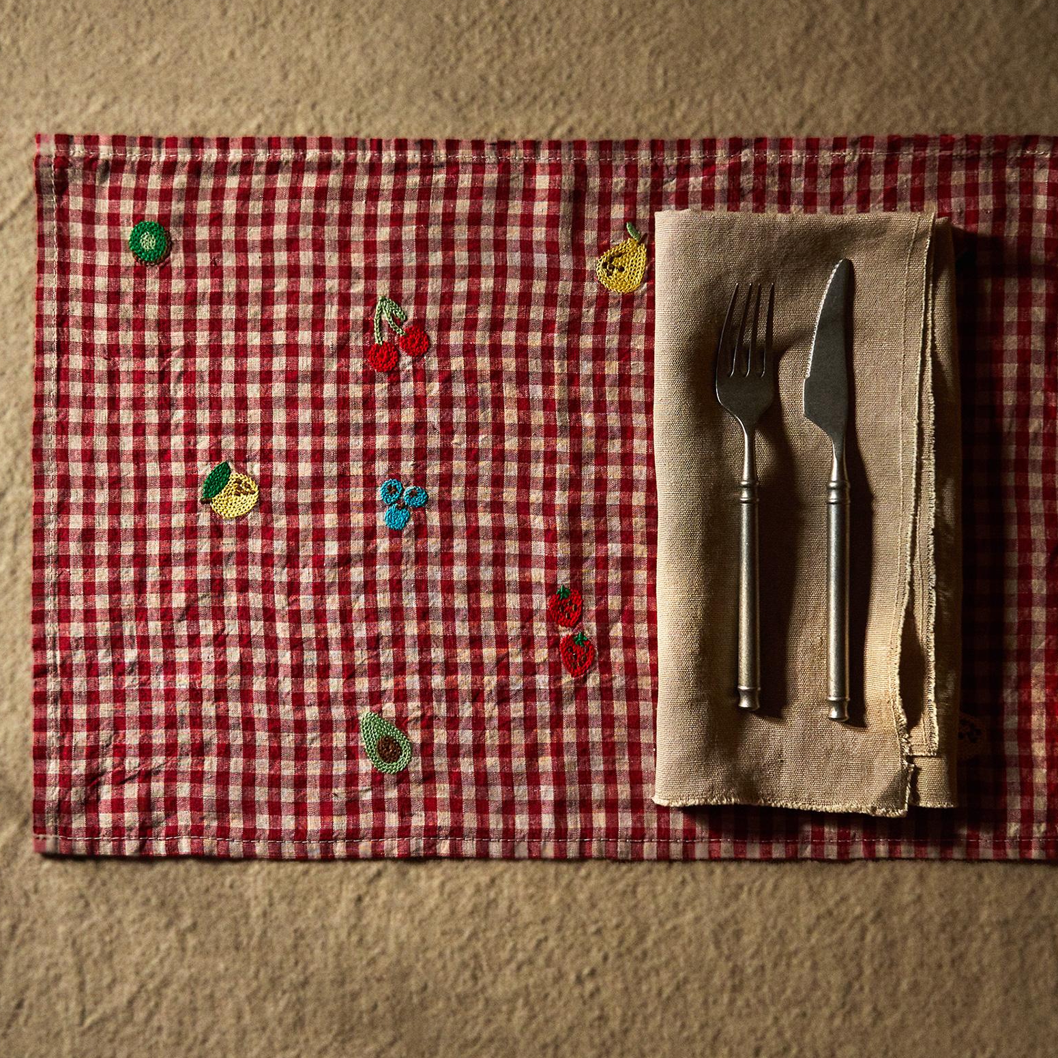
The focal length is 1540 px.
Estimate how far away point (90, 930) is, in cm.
72.2
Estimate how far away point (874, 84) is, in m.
0.72
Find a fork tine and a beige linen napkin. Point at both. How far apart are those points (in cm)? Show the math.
Fork tine: at (724, 335), depth: about 70.4 cm
Beige linen napkin: at (797, 518), depth: about 70.6 cm
Offset across the image: about 8.9 cm
Depth offset = 70.6 - 70.4 = 0.2 cm
Distance = sqrt(offset across the image^2 + depth offset^2) = sqrt(8.9^2 + 0.2^2) = 8.9 cm
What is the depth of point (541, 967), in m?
0.72
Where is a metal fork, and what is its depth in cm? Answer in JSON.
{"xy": [747, 408], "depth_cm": 70.2}
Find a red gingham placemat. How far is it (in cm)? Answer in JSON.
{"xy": [511, 485], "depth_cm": 72.0}
